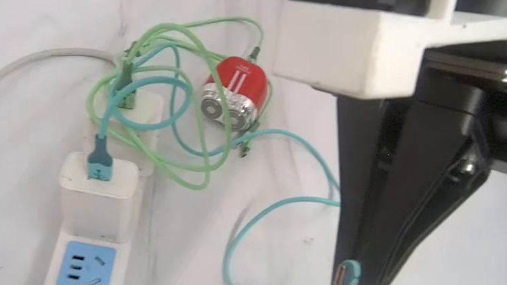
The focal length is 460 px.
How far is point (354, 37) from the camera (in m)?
0.108
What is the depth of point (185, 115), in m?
0.431
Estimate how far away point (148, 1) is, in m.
0.523
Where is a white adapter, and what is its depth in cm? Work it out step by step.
Location: (101, 203)
Opposite edges: (54, 247), (129, 259)
Apparent span = sqrt((129 - 54)**2 + (259 - 247)**2) = 76 px
Physical span ~ 5.0 cm
Distance = focal length * physical span / apparent span = 460 * 5.0 / 76 = 30.3 cm
